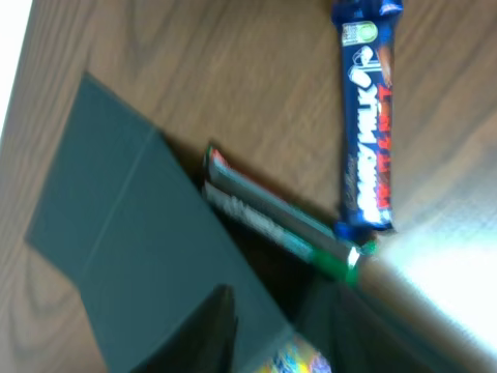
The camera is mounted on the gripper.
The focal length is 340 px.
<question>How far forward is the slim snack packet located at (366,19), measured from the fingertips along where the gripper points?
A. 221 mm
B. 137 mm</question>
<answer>B</answer>
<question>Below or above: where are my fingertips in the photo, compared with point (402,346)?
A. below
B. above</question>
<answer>B</answer>
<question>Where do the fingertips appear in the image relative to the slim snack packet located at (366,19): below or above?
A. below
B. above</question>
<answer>A</answer>
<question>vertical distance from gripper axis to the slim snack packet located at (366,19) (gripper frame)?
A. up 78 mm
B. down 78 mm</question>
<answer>A</answer>
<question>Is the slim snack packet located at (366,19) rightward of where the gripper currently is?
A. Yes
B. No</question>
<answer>A</answer>
